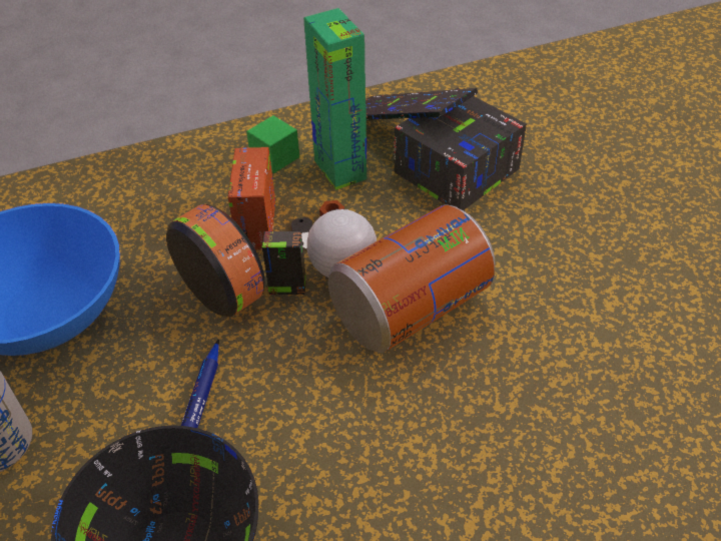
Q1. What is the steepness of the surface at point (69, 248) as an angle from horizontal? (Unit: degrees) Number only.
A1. 50

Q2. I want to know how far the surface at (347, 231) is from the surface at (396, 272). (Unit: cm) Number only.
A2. 7.2

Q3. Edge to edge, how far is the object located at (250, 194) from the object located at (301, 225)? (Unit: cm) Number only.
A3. 1.6

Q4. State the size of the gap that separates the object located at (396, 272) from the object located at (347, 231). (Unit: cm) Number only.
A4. 0.3

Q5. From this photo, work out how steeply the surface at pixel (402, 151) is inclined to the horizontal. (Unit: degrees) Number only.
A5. 90

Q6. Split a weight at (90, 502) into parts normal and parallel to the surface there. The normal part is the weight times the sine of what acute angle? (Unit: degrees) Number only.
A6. 24

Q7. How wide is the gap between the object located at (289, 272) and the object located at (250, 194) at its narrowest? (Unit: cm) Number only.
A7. 3.4

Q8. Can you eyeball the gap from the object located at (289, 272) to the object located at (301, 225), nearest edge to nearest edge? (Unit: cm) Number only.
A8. 3.3

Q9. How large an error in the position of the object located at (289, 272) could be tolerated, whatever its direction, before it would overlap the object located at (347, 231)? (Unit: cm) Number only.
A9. 0.4

